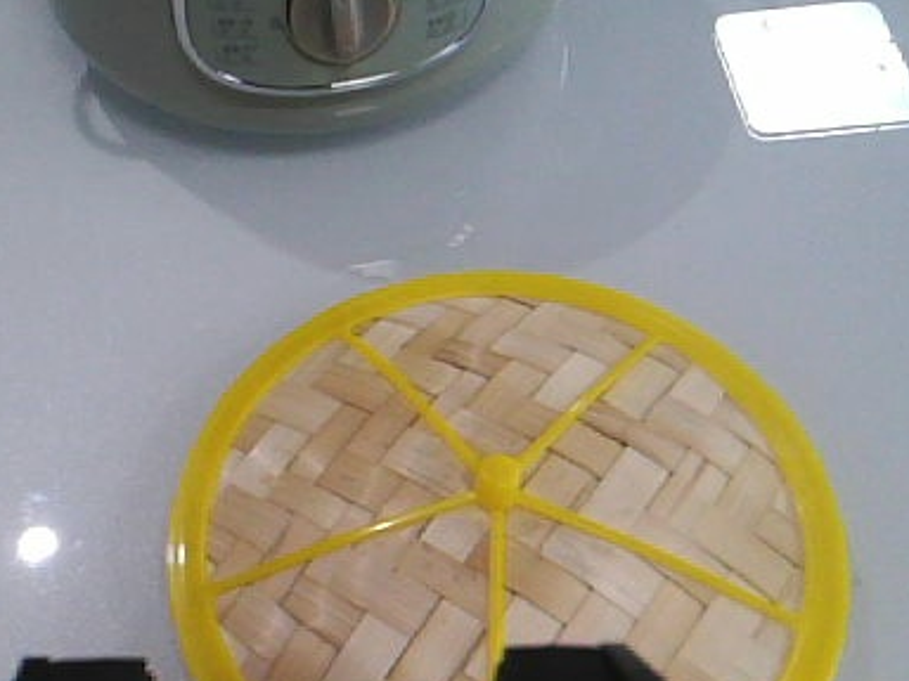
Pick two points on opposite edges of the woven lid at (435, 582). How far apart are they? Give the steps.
Physical span: about 21.9 cm
Edge pixels: (197, 679), (803, 435)
Span in pixels = sqrt((803 - 197)^2 + (679 - 435)^2) = 653 px
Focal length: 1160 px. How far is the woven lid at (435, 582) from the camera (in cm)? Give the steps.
Depth = focal length * physical span / span in pixels = 1160 * 21.9 / 653 = 38.9 cm
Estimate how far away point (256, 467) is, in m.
0.403
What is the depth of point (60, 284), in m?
0.487
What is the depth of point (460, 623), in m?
0.355
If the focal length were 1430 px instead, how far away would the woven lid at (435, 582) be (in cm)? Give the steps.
Depth = focal length * physical span / span in pixels = 1430 * 21.9 / 653 = 48.0 cm
